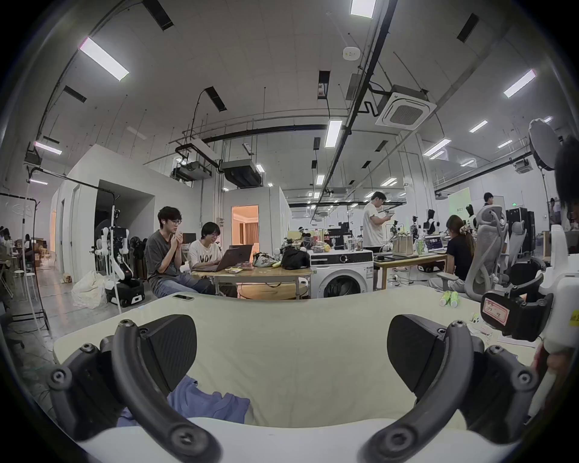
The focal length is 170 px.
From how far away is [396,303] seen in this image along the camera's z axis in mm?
848

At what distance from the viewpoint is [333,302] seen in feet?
3.409

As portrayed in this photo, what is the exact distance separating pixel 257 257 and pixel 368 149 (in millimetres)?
7902

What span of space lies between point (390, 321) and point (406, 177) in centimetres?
708.8

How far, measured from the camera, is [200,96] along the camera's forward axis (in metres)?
3.610

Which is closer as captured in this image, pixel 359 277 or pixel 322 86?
pixel 359 277

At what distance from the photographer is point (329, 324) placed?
0.730 metres

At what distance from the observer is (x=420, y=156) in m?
5.219

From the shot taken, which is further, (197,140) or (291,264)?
(197,140)

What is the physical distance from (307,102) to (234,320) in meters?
5.761

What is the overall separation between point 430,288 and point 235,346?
4.305 feet

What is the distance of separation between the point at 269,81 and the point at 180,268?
4.906 meters

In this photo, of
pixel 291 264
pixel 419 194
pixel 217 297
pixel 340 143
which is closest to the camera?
pixel 217 297

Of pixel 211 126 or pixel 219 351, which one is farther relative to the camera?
pixel 211 126

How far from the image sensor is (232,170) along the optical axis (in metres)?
5.184

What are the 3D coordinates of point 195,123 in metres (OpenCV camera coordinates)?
(-3.378, -3.924, 4.780)

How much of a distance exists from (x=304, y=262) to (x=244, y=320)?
2.549ft

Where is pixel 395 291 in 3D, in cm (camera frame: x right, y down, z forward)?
(76.7, 43.5, 105.2)

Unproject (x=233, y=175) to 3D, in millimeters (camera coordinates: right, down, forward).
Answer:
(-1914, -1936, 5428)

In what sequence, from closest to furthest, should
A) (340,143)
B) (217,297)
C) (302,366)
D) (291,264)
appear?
(302,366) → (217,297) → (291,264) → (340,143)

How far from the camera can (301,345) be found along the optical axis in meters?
0.559

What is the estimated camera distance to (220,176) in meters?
6.268

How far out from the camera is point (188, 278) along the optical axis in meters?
1.448
